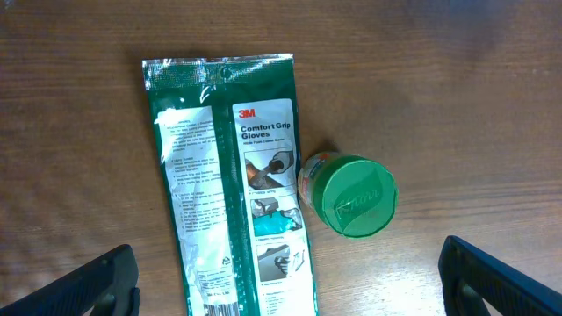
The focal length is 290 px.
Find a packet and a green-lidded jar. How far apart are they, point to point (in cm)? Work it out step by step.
Packet: pixel (223, 99), depth ≈ 27.3 cm
Green-lidded jar: pixel (348, 188), depth ≈ 22.5 cm
Gap in the image plane ≈ 13.4 cm
Depth gap = 27.3 − 22.5 = 4.8 cm
Distance = √(gap in the image plane² + depth gap²) = √(13.4² + 4.8²) = 14.2 cm
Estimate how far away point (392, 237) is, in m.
0.33
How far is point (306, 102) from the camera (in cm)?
29.8
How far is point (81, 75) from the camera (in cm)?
26.0
